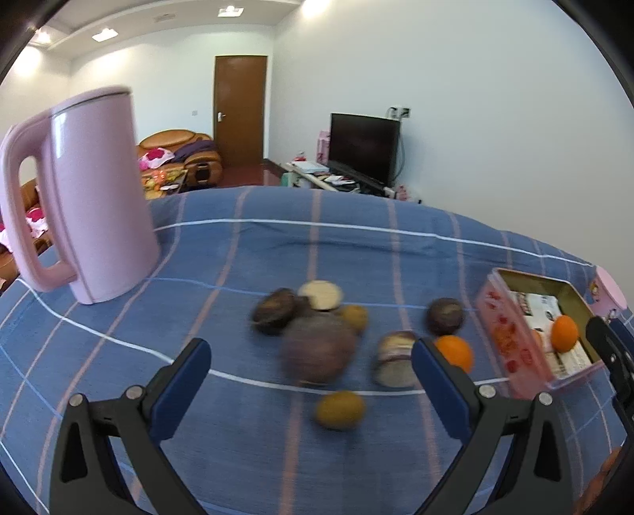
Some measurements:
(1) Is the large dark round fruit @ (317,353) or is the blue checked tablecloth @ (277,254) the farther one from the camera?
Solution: The blue checked tablecloth
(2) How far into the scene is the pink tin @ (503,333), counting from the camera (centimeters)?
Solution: 17.3 cm
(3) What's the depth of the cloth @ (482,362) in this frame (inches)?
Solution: 6.6 in
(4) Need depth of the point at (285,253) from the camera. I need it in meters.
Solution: 0.258 m
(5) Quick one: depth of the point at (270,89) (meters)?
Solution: 3.206 m
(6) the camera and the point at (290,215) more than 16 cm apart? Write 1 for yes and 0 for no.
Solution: 1
